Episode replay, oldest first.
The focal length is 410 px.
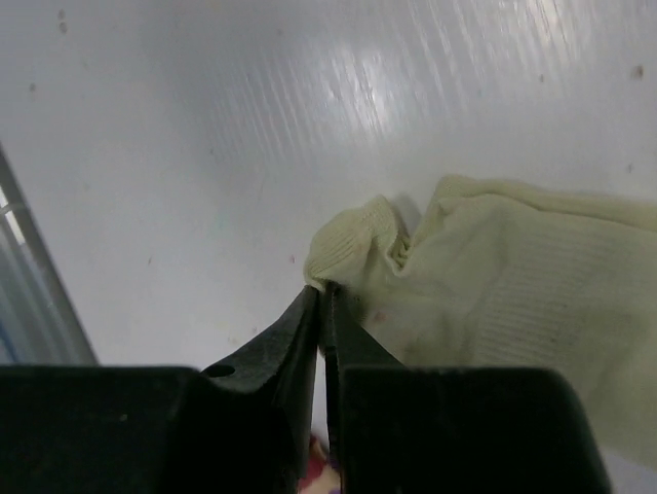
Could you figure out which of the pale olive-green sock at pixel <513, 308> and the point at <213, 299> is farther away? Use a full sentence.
Of the pale olive-green sock at pixel <513, 308> and the point at <213, 299>, the one sitting further away is the point at <213, 299>.

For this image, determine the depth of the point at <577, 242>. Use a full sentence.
The point at <577, 242> is at a depth of 11.2 centimetres.

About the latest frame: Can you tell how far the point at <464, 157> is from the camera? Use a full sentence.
Seen from the camera, the point at <464, 157> lies at a depth of 12.8 centimetres.

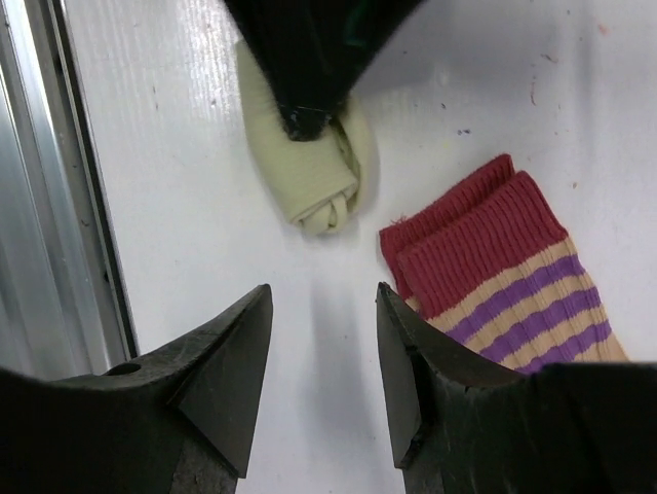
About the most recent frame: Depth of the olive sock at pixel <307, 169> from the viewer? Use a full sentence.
The olive sock at pixel <307, 169> has a depth from the camera of 17.3 centimetres.

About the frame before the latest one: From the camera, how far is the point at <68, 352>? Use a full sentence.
Looking through the camera, the point at <68, 352> is about 24.1 centimetres away.

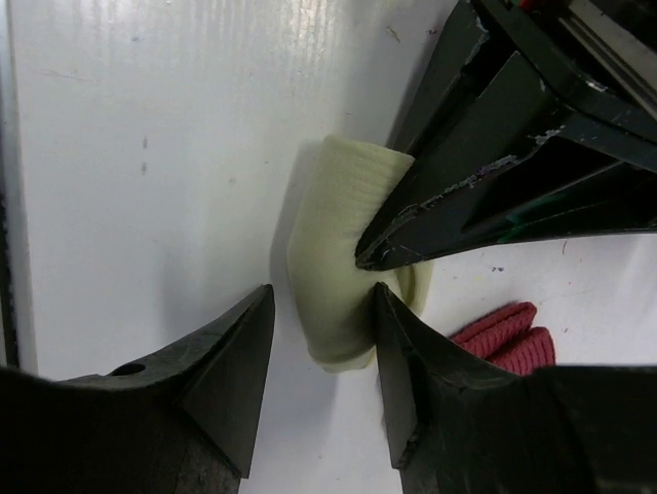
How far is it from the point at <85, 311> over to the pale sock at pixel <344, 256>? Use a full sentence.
The point at <85, 311> and the pale sock at pixel <344, 256> sit about 9.2 centimetres from each other.

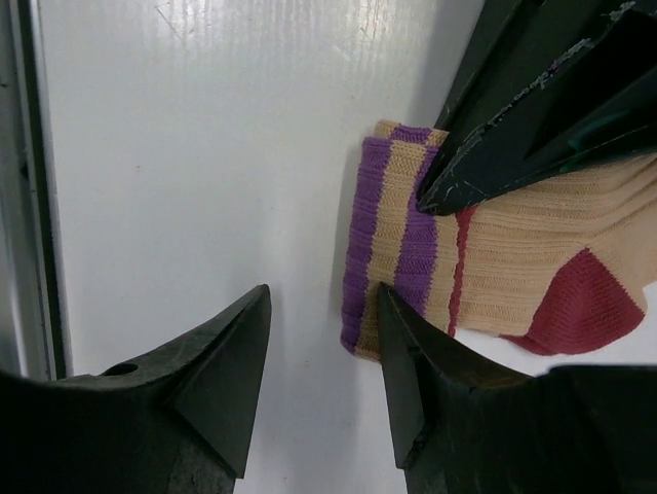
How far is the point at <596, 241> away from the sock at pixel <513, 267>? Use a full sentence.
The real-world distance between the point at <596, 241> and the sock at pixel <513, 267> is approximately 3.7 centimetres.

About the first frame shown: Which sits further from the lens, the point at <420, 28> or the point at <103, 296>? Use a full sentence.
Between the point at <103, 296> and the point at <420, 28>, the greater distance from the camera belongs to the point at <103, 296>.

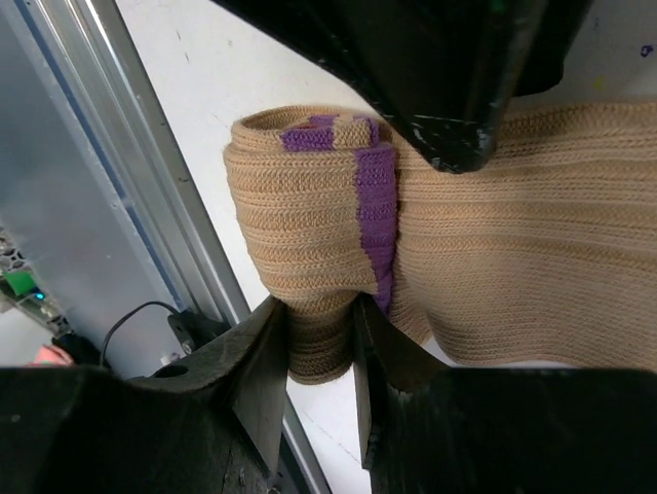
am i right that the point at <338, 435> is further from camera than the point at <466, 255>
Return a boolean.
True

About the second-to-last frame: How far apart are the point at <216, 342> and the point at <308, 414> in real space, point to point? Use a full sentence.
The real-world distance between the point at <216, 342> and the point at <308, 414> is approximately 11.0 centimetres.

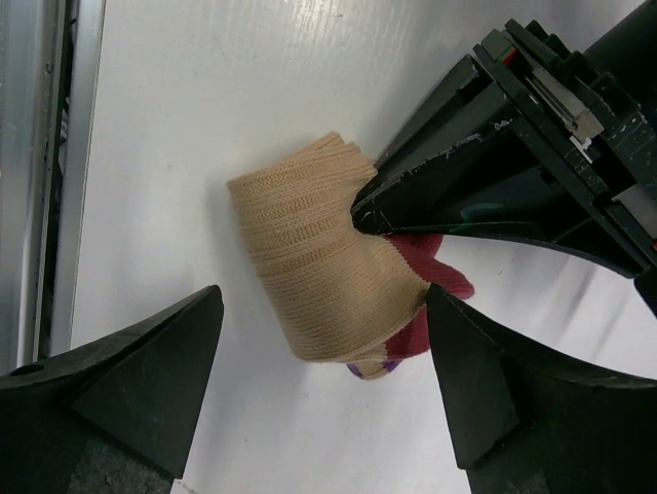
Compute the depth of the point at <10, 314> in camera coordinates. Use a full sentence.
From the viewpoint of this photo, the point at <10, 314> is 16.4 centimetres away.

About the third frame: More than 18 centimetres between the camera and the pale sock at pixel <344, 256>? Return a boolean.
False

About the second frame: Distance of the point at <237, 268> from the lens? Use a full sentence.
The camera depth at the point at <237, 268> is 20.8 centimetres.

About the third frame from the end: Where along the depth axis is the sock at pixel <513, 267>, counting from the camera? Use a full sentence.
The z-distance from the camera to the sock at pixel <513, 267> is 16.2 centimetres.

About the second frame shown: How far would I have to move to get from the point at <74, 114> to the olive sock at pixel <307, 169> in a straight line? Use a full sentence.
Going straight from the point at <74, 114> to the olive sock at pixel <307, 169> covers 12.0 centimetres.

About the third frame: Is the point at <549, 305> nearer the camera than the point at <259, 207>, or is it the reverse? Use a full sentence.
Of the point at <549, 305> and the point at <259, 207>, the shallower in depth is the point at <259, 207>.

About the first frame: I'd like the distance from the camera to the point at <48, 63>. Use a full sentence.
The camera sees the point at <48, 63> at a depth of 18.5 centimetres.

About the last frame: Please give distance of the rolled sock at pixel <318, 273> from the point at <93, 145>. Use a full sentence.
As the crow flies, the rolled sock at pixel <318, 273> to the point at <93, 145> is 9.9 centimetres.

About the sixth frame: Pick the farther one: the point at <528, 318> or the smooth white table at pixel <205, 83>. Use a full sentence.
Given the point at <528, 318> and the smooth white table at pixel <205, 83>, the farther one from the lens is the point at <528, 318>.

